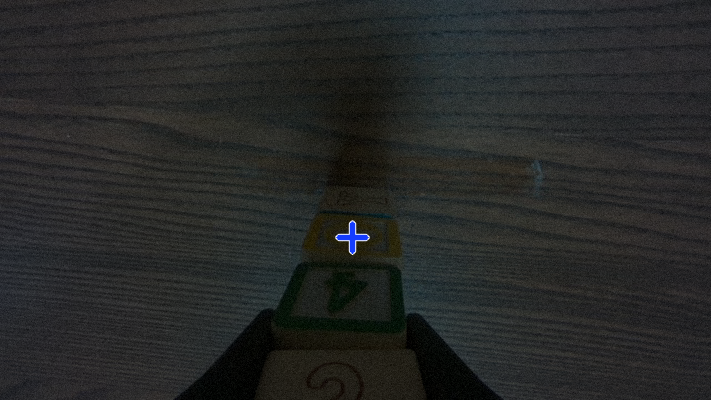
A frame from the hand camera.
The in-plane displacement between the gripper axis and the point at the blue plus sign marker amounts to 0.000 meters to the right and 0.012 meters up.
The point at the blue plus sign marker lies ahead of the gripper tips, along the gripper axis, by 0.028 meters.
